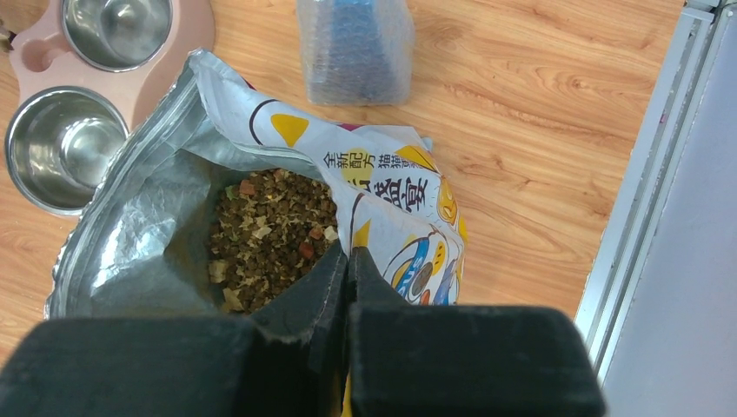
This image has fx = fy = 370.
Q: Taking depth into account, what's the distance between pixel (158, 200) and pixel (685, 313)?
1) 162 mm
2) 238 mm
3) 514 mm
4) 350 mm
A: 3
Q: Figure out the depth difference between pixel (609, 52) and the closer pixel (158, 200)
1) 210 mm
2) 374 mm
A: 1
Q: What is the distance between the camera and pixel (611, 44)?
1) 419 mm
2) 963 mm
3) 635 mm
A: 1
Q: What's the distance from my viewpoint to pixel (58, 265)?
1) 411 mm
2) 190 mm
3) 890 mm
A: 2
